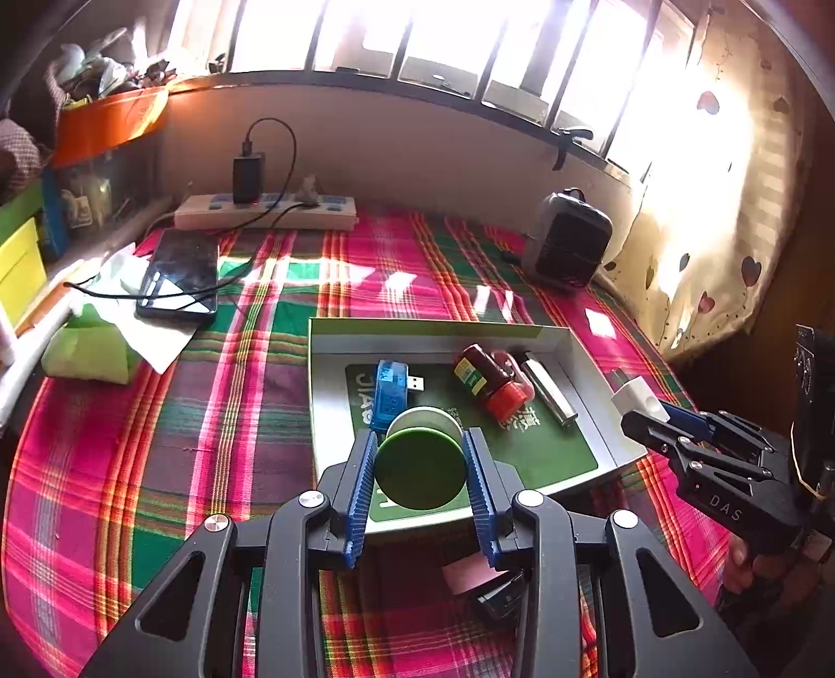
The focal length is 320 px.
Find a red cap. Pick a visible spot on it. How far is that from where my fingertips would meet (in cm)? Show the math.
Where the fingertips would meet: at (415, 438), depth: about 13.1 cm
Red cap: at (509, 399), depth: about 21.9 cm
Forward = object depth - fingertip depth = 21.9 - 13.1 = 8.8 cm
Right of the fingertips: about 6.6 cm
Down from the fingertips: about -0.3 cm
Total distance = sqrt(forward^2 + right^2 + down^2) = sqrt(8.8^2 + 6.6^2 + (-0.3)^2) = 11.0 cm
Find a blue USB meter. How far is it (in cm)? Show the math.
Location: (392, 375)
Opposite edges: (374, 395), (407, 399)
Apparent span = sqrt((407 - 374)^2 + (399 - 395)^2) = 33 px
Real span: about 2.2 cm
Distance = focal length * real span / apparent span = 320 * 2.2 / 33 = 21.3 cm
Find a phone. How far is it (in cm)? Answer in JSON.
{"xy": [183, 262], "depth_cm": 24.8}
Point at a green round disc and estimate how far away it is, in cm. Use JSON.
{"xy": [418, 464], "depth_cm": 10.3}
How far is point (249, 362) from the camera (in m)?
0.214
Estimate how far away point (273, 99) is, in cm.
34.6
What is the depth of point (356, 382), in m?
0.229
